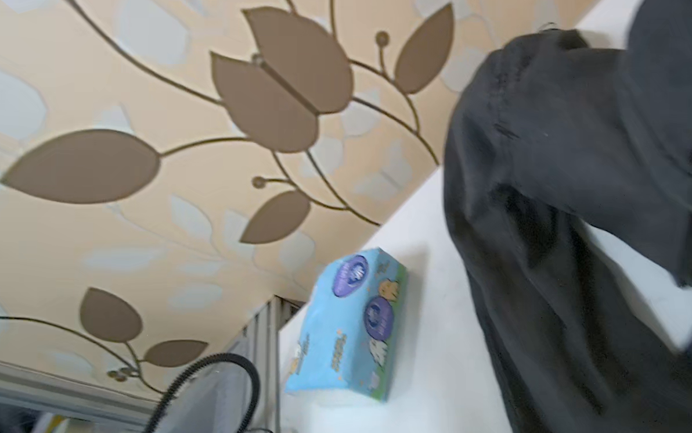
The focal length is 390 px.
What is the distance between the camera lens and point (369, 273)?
0.397 metres

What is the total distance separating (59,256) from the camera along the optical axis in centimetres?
59.7

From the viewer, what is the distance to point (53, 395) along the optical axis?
706mm

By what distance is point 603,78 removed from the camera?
22.4cm

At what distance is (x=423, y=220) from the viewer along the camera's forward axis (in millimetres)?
456

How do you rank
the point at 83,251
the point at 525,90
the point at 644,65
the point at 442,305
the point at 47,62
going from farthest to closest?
the point at 83,251 → the point at 47,62 → the point at 442,305 → the point at 525,90 → the point at 644,65

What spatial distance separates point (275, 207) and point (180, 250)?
144 mm

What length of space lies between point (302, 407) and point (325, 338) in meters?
0.132

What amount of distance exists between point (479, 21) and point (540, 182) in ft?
1.059

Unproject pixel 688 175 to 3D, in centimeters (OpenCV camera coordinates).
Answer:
(17.7, -2.1, 17.0)

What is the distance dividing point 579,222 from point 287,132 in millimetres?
376

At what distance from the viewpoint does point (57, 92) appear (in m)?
0.495

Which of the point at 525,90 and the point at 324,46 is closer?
the point at 525,90

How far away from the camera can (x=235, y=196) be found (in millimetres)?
577

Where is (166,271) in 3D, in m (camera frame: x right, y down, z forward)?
(-0.247, 0.076, 0.631)

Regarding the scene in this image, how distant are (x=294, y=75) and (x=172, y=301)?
1.238ft

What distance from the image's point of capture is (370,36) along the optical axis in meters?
0.491

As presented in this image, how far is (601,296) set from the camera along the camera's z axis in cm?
24.1

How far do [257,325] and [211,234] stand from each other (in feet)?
0.524

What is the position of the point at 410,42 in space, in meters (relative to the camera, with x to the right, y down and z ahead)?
(0.085, -0.204, 0.500)

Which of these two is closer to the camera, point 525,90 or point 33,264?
point 525,90

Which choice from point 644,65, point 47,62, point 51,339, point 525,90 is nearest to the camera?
point 644,65

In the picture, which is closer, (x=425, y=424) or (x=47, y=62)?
(x=425, y=424)
